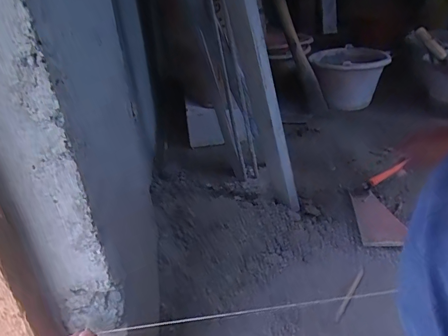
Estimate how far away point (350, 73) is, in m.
1.226
